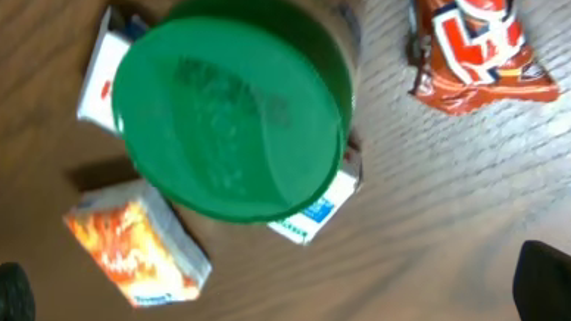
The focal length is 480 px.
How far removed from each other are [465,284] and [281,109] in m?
0.186

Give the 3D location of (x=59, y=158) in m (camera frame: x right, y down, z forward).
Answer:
(-0.130, -0.001, 0.268)

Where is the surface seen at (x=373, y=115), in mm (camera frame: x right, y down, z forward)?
(38, -20, 210)

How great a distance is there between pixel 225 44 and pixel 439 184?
14.6 centimetres

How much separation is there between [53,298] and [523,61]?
1.142 feet

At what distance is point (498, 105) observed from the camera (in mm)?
196

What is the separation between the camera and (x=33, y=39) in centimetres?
22.3

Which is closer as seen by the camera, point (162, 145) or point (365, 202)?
point (162, 145)

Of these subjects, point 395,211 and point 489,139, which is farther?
point 395,211

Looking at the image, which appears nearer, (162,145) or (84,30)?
(162,145)

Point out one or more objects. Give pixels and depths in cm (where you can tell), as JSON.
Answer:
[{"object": "orange carton", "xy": [137, 243], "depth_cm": 24.9}, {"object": "green-lidded jar", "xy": [233, 100], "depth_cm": 11.8}, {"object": "Panadol box", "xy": [102, 78]}]

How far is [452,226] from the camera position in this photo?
23.7cm

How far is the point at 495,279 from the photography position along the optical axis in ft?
0.824

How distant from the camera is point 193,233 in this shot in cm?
28.0

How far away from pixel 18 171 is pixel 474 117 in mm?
255

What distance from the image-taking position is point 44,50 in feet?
0.742

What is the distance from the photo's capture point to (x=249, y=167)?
0.417 feet

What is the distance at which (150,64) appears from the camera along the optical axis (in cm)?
11.7
